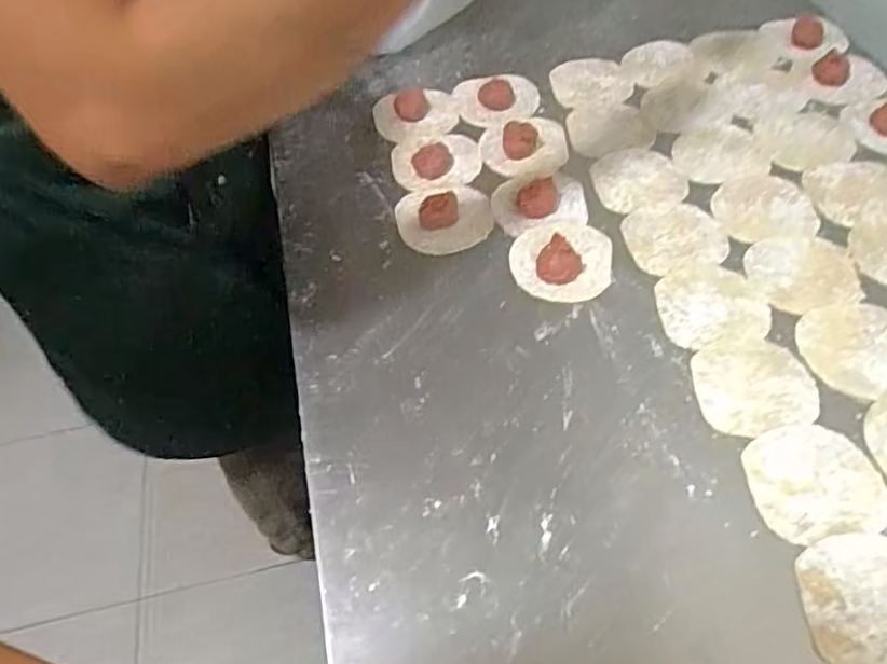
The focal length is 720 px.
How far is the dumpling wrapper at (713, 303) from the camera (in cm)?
54.1
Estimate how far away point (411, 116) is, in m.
0.681
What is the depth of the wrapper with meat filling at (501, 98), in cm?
71.1
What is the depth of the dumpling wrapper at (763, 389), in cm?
49.5
